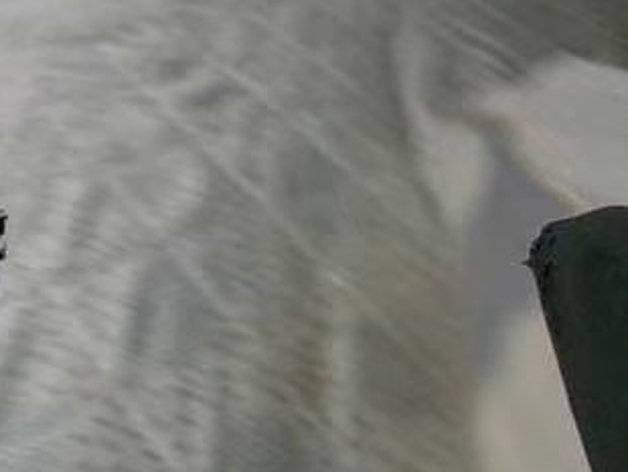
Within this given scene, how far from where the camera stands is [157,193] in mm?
638

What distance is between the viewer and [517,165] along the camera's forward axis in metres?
0.559

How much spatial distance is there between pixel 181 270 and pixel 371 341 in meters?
0.141

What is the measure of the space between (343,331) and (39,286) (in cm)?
20.9

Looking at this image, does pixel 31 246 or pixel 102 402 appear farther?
pixel 31 246

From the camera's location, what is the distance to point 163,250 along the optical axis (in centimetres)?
59.5

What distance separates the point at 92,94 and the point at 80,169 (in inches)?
4.18

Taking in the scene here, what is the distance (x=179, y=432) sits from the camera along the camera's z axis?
19.31 inches

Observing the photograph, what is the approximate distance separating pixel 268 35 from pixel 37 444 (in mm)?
520

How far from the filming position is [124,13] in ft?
2.711

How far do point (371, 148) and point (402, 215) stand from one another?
0.085 m

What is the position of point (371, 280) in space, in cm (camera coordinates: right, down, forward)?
(4.0, 3.3, 62.3)

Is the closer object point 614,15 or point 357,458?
point 357,458

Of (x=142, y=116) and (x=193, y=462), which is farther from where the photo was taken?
(x=142, y=116)

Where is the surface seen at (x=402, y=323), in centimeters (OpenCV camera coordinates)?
(6.0, 6.1, 59.9)

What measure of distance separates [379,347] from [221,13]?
0.446 meters

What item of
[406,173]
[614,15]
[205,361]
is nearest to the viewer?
[205,361]

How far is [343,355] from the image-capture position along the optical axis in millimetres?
564

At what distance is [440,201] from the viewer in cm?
66.1

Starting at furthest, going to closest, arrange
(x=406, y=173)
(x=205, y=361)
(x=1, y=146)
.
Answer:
(x=406, y=173), (x=1, y=146), (x=205, y=361)

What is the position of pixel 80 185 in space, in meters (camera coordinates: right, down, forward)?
(-0.182, -0.038, 0.626)

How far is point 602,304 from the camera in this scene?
94mm

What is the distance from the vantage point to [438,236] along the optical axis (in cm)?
67.6
